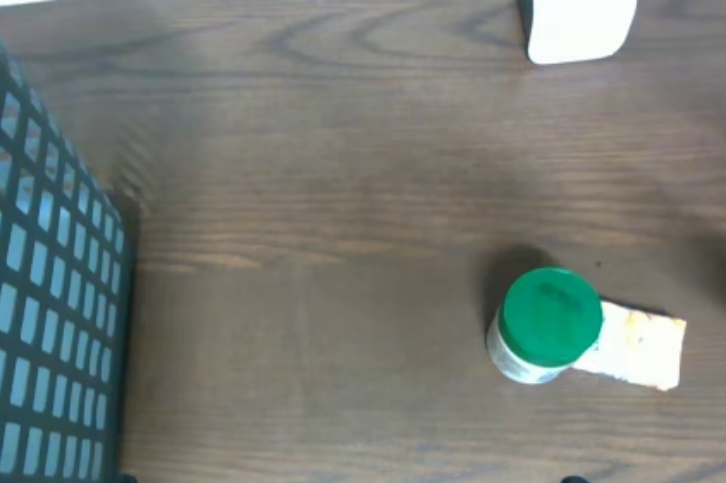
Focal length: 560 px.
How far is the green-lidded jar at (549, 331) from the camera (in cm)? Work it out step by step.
Real size ≈ 6.2 cm
Endpoints: (509, 291), (577, 359)
Size in pixels = √((577 - 509)² + (359 - 291)²) = 96 px
Distance from the camera = focal length × real size / size in pixels = 560 × 6.2 / 96 = 36.2 cm
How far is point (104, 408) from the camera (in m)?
0.42
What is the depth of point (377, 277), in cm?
48.3
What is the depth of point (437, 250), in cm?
48.5
